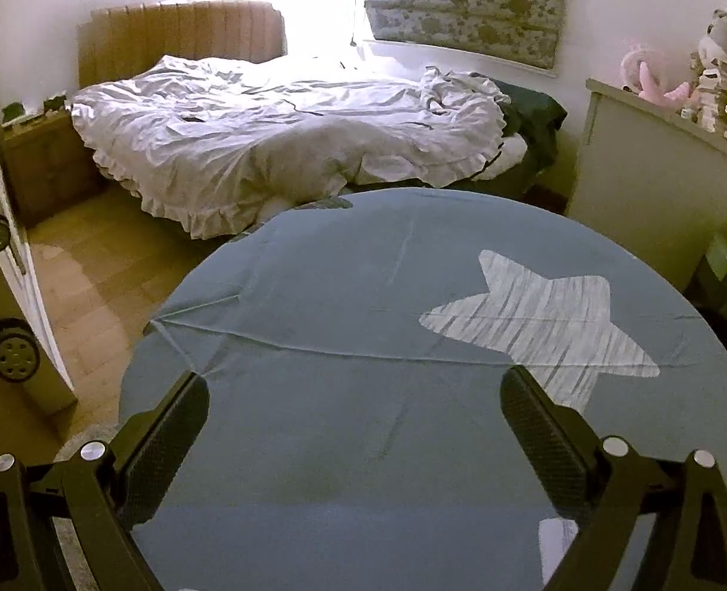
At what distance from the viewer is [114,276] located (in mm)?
1089

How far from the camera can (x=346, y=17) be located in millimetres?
1966

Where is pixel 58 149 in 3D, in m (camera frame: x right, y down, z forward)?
(-1.512, -0.690, 1.223)

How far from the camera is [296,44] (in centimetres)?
234.0

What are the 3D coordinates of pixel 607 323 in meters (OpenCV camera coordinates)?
(0.236, 0.031, 0.296)

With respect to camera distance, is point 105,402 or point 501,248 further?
point 105,402

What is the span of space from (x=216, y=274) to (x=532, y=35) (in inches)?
78.92

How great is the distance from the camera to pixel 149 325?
0.243 metres

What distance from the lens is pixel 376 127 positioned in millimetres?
664

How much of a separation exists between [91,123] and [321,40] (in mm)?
1748

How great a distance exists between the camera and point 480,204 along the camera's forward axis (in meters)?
0.446

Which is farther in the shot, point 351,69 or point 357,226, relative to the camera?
point 351,69

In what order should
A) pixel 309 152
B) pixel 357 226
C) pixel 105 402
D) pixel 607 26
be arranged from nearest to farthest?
pixel 357 226 < pixel 309 152 < pixel 105 402 < pixel 607 26

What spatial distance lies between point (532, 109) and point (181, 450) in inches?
70.11

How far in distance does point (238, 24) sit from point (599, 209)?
2567 millimetres

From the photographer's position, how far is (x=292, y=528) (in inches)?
6.20

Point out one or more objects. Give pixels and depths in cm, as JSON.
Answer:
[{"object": "round blue rug", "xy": [363, 439], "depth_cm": 20.4}, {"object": "pale star", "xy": [541, 333], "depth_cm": 28.3}, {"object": "unmade bed", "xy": [274, 137], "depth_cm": 60.6}]

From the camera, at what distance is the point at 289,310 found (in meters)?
0.275
